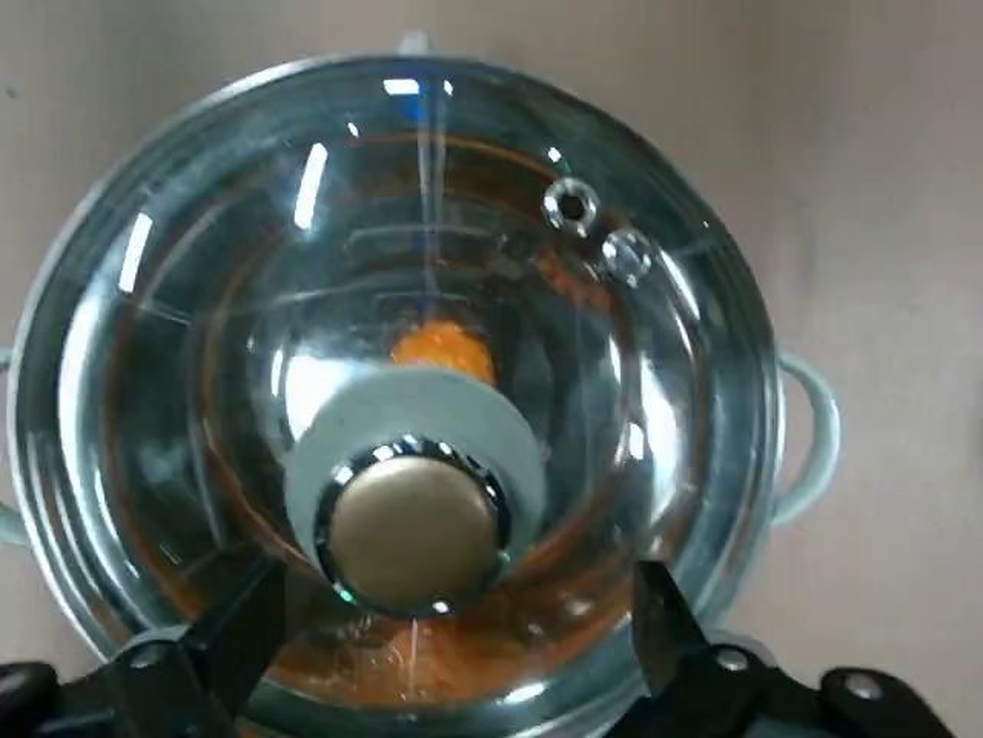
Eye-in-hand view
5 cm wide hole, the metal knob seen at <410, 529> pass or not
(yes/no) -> Yes.
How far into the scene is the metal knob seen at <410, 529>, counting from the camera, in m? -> Somewhere near 0.124 m.
